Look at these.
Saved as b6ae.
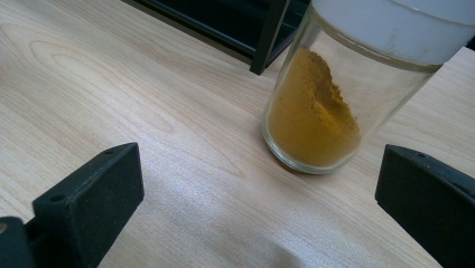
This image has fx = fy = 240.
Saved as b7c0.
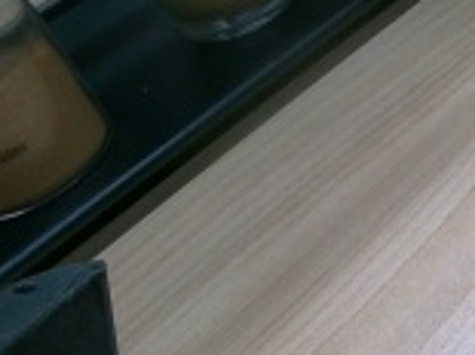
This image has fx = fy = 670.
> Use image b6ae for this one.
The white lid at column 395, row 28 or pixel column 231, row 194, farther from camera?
Pixel column 231, row 194
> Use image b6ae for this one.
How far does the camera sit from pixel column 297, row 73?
3.4 inches
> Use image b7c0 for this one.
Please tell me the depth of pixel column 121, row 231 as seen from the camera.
7.8 inches
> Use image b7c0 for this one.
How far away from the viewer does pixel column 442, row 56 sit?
8.0 inches
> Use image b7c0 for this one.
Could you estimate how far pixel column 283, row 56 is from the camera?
8.6 inches
